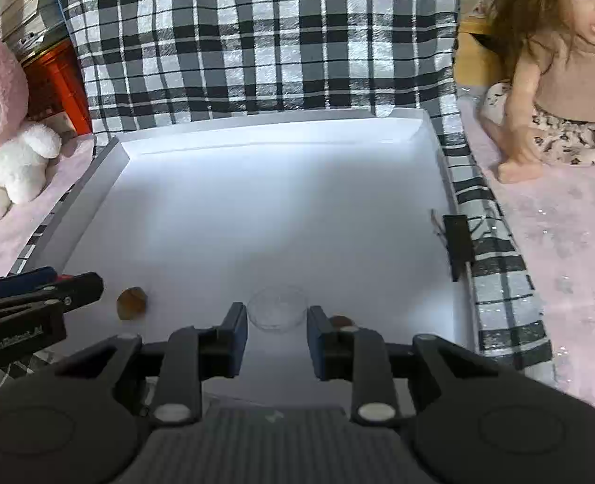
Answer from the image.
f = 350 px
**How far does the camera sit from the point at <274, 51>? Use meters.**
The camera is separated from the point at <274, 51> by 0.29 meters.

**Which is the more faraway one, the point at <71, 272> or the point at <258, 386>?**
Between the point at <71, 272> and the point at <258, 386>, the object deeper in the scene is the point at <71, 272>.

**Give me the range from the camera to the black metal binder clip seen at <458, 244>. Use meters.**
The camera sees the black metal binder clip seen at <458, 244> at a depth of 0.18 meters.

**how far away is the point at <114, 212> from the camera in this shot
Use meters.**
The image puts the point at <114, 212> at a depth of 0.29 meters.

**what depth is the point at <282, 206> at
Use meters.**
The point at <282, 206> appears at a camera distance of 0.26 meters.

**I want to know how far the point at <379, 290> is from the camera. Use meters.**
The distance between the lens and the point at <379, 290> is 0.20 meters.

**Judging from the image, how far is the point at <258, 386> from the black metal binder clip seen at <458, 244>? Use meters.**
The point at <258, 386> and the black metal binder clip seen at <458, 244> sit about 0.13 meters from each other.

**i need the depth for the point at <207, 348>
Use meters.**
From where the picture was taken, the point at <207, 348> is about 0.09 meters away.

